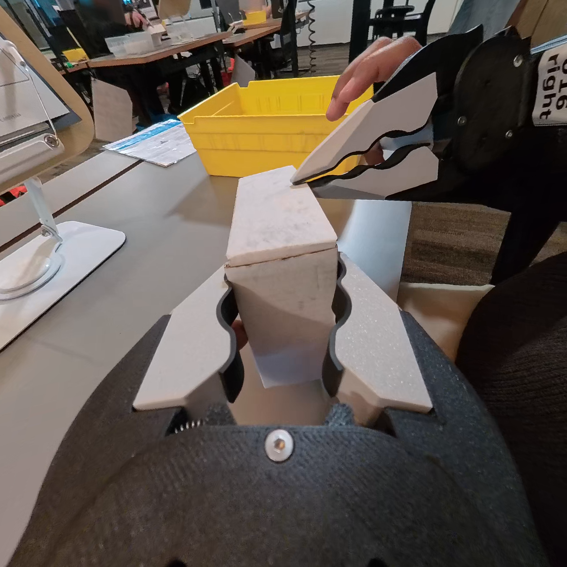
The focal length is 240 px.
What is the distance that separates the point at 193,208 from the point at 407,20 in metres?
2.073

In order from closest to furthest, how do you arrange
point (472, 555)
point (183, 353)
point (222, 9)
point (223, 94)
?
point (472, 555), point (183, 353), point (223, 94), point (222, 9)

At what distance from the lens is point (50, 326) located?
0.271m

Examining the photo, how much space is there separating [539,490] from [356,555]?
0.652ft

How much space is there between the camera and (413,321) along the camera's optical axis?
8.9 centimetres

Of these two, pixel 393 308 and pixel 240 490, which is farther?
pixel 393 308

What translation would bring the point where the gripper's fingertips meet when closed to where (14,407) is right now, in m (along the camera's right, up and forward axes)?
(-0.244, -0.127, 0.063)

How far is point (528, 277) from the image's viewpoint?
238 millimetres

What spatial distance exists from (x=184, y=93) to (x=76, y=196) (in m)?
3.037

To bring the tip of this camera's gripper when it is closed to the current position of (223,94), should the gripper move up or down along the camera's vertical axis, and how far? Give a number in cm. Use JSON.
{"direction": "up", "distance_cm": 36.2}

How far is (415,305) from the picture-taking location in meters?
0.328

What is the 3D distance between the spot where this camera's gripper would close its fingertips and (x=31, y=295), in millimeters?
355

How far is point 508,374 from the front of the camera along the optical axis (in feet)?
0.642

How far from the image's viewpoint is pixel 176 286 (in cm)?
29.0

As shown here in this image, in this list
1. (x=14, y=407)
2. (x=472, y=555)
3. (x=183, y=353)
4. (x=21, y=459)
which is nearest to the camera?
(x=472, y=555)

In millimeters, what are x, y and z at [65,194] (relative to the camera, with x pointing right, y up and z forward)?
(-447, 182, 487)

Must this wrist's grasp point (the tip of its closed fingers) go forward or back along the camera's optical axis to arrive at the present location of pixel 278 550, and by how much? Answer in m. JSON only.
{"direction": "back", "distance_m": 0.115}

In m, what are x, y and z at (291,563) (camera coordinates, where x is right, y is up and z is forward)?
(0.001, -0.043, 0.037)

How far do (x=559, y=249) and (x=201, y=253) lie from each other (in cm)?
166.7

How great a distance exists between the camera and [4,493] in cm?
17.5

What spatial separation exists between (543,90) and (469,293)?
0.251 m

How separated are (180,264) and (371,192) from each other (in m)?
0.250

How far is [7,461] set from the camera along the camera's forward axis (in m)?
0.189

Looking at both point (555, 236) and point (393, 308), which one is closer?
point (393, 308)

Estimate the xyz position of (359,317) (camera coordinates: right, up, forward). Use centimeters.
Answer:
(2.9, -1.3, 9.0)

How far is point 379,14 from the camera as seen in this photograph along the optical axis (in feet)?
5.417

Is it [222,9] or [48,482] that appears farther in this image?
[222,9]
